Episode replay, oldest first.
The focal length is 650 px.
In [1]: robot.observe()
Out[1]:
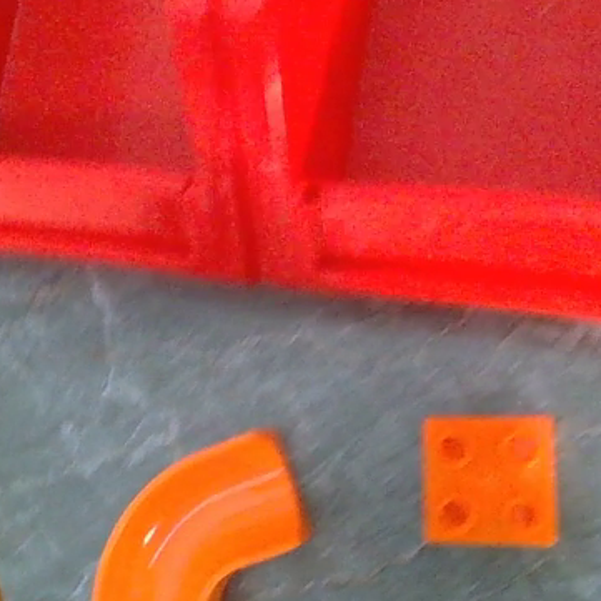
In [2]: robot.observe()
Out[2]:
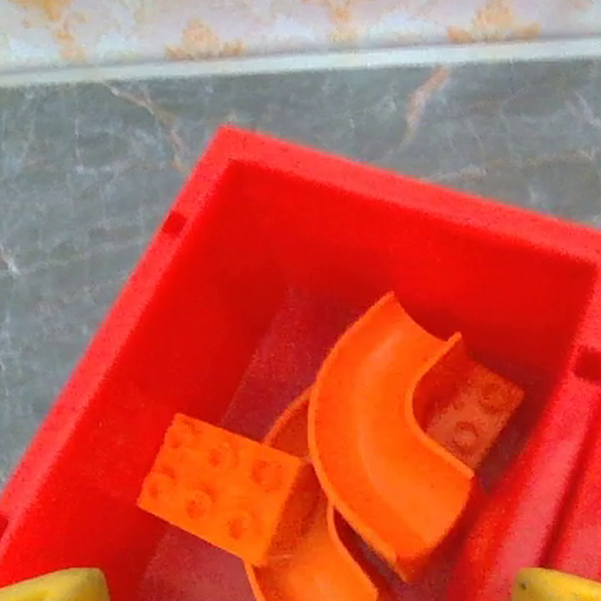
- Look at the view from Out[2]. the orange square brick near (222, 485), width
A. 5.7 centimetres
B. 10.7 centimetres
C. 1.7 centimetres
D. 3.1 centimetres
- D. 3.1 centimetres
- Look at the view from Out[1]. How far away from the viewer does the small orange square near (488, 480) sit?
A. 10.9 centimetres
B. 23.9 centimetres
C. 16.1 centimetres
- C. 16.1 centimetres
